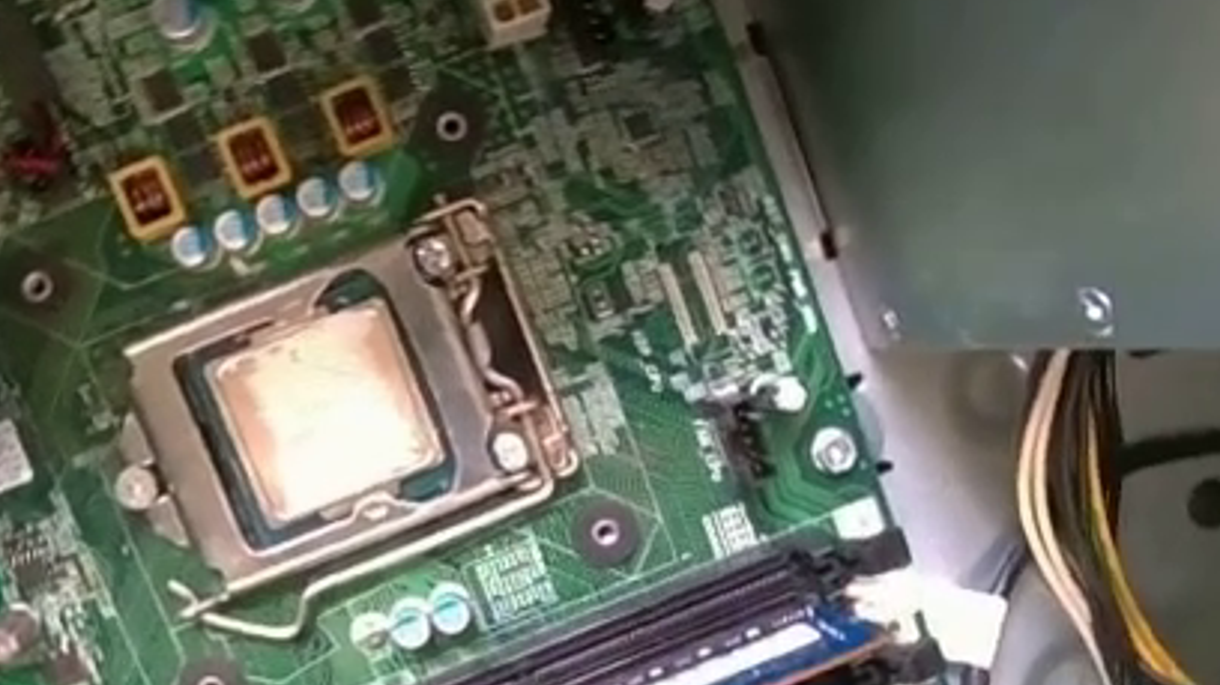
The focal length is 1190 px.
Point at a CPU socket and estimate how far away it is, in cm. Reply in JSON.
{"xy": [333, 426], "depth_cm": 20.0}
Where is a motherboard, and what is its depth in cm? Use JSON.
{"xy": [186, 375], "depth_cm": 19.9}
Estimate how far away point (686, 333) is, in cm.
20.8
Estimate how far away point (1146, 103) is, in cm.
12.2
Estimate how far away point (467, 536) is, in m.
0.209
